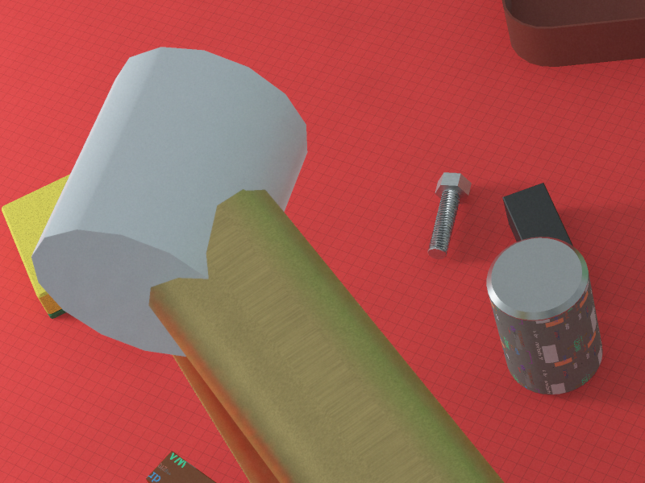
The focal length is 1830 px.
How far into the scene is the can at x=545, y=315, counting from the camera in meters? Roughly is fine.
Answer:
Maybe 1.3 m.
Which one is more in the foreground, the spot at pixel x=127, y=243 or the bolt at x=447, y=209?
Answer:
The spot at pixel x=127, y=243, it seems.
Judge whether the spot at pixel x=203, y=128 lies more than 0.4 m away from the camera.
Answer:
yes
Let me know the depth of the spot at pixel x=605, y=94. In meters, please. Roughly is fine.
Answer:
I'd say 1.6 m.
